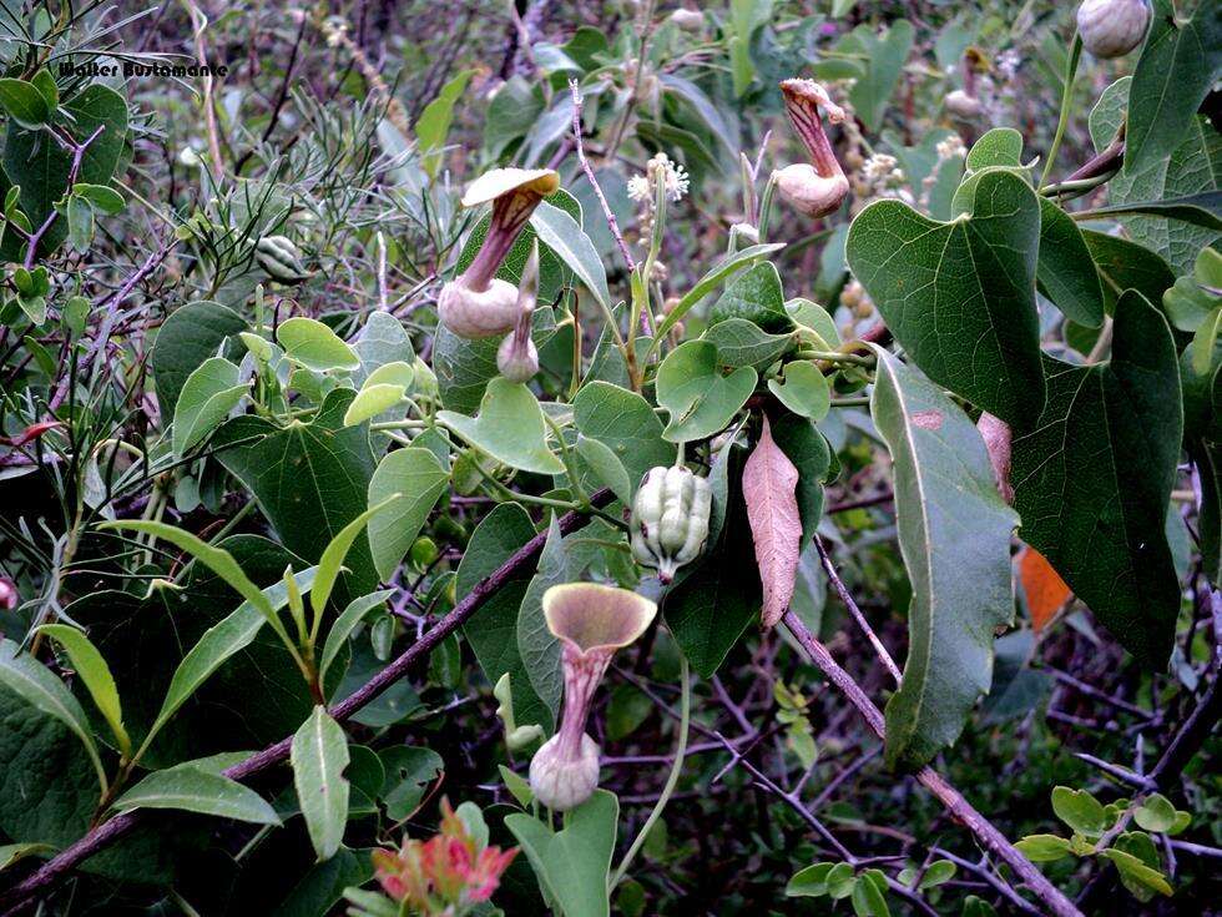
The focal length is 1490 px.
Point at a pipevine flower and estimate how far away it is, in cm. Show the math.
Position in the image: (582, 675)
Edges: (555, 807), (602, 585)
Size in pixels = sqrt((602 - 555)^2 + (807 - 585)^2) = 227 px
Actual size: about 3.7 cm
Distance = focal length * actual size / size in pixels = 1490 * 3.7 / 227 = 24.3 cm
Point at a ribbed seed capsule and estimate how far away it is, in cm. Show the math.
Position in the image: (670, 519)
Edges: (659, 578), (681, 465)
Size in pixels = sqrt((681 - 659)^2 + (578 - 465)^2) = 115 px
Actual size: about 2.0 cm
Distance = focal length * actual size / size in pixels = 1490 * 2.0 / 115 = 25.9 cm
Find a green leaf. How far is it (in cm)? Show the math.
Position in the image: (942, 560)
Edges: (927, 381), (949, 744)
Size in pixels = sqrt((949 - 927)^2 + (744 - 381)^2) = 364 px
Actual size: about 6.1 cm
Distance = focal length * actual size / size in pixels = 1490 * 6.1 / 364 = 25.0 cm
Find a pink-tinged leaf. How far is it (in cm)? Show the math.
Position in the image: (772, 522)
Edges: (767, 419), (779, 619)
Size in pixels = sqrt((779 - 767)^2 + (619 - 419)^2) = 200 px
Actual size: about 3.5 cm
Distance = focal length * actual size / size in pixels = 1490 * 3.5 / 200 = 26.1 cm
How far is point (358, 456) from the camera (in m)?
0.288
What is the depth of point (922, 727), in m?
0.245
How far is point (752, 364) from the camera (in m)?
0.277
